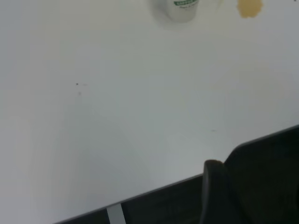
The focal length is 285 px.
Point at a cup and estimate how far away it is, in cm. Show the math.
Position in the image: (179, 8)
Opposite edges: (166, 11), (196, 11)
Size in the image = 196 - 166 = 30 px
True size ≈ 6.2 cm
Depth = focal length · true size / size in the image = 285 · 6.2 / 30 = 58.9 cm
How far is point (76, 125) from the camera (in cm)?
52.2
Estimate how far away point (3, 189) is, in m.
0.483
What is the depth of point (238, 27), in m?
0.588
